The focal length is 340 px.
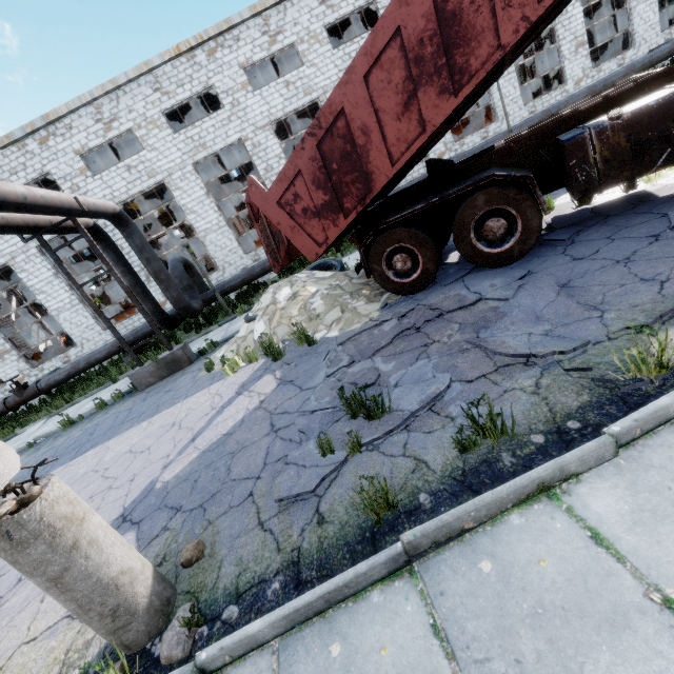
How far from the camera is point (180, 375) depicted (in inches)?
372

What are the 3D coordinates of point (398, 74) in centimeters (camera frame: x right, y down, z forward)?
(83, -355, 455)

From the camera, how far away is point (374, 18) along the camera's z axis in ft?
76.2

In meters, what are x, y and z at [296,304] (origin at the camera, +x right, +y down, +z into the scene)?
(-0.92, -0.73, 7.62)

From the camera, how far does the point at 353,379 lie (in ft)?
15.0

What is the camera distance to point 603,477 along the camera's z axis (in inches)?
82.3

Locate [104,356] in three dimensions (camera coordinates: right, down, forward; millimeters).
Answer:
(-10374, 870, 15055)

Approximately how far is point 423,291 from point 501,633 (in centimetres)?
527

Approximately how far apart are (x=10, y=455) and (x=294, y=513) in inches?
83.6

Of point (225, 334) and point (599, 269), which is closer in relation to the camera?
point (599, 269)

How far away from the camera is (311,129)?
5285 mm

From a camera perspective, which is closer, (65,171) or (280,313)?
(280,313)

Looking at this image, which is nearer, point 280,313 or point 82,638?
point 82,638

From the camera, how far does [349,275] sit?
8516 millimetres

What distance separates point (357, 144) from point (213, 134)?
15445 millimetres

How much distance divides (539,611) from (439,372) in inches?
93.6

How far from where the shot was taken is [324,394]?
4.65 metres

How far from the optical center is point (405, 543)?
7.10 ft

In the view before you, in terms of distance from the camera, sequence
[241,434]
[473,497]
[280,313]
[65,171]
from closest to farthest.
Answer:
[473,497], [241,434], [280,313], [65,171]

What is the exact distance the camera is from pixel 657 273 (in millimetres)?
3578

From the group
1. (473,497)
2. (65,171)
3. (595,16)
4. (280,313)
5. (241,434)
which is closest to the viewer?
(473,497)

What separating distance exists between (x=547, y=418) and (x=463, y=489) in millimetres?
885

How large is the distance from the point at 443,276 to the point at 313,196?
2814mm
